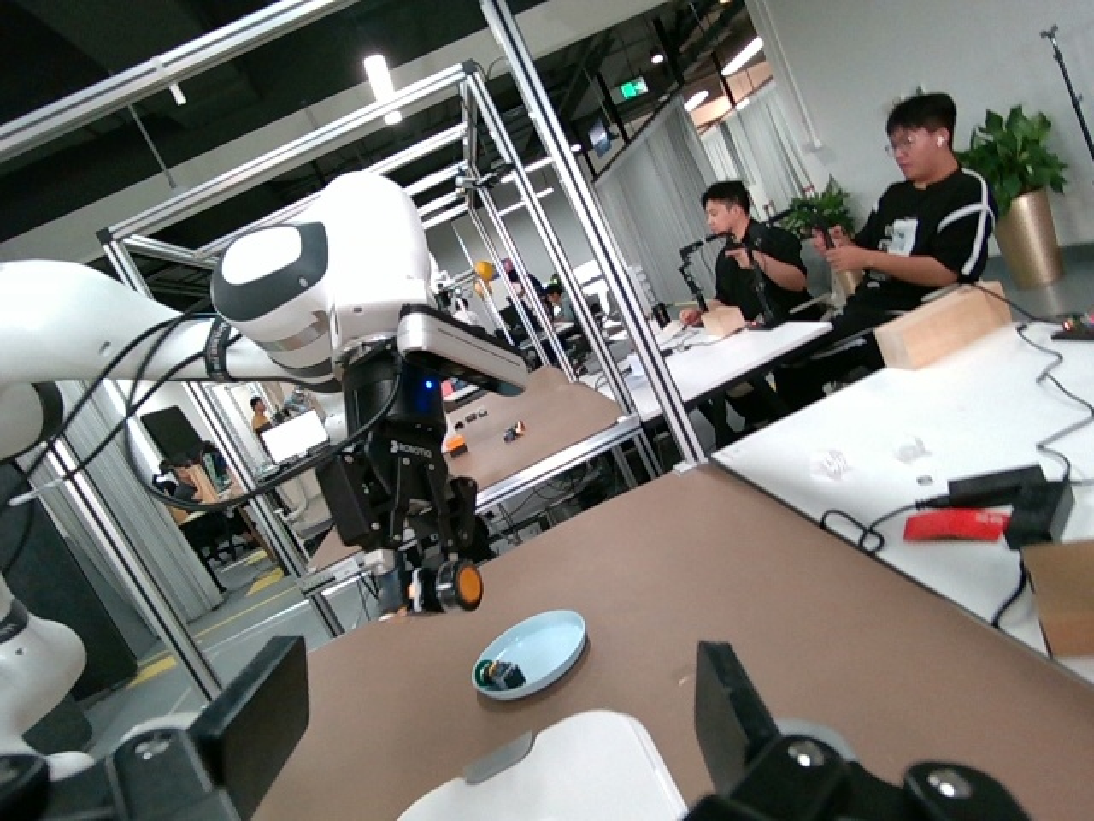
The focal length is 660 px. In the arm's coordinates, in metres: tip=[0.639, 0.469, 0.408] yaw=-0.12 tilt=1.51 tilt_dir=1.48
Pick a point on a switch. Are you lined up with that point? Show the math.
Switch: at (453, 585)
Going straight down, the gripper lands: below the picture
Gap right in the picture ≈ -0.109 m
Gap up in the picture ≈ 0.316 m
Picture right, in the arm's axes = (cos(yaw), sin(yaw)) = (cos(-0.12), sin(-0.12)) = (0.993, -0.120)
Picture up, in the arm's axes = (-sin(yaw), cos(yaw)) = (0.120, 0.993)
Move = gap right * picture right + gap up * picture up = -0.109 * (0.993, -0.120) + 0.316 * (0.120, 0.993) = (-0.070, 0.327) m
Goal = tip + move = (0.639, 0.469) + (-0.070, 0.327) = (0.569, 0.796) m
Length of the move = sqrt((-0.070)^2 + 0.327^2) = 0.334 m
Lined up (within 0.02 m)? 0.334 >= 0.02, so no
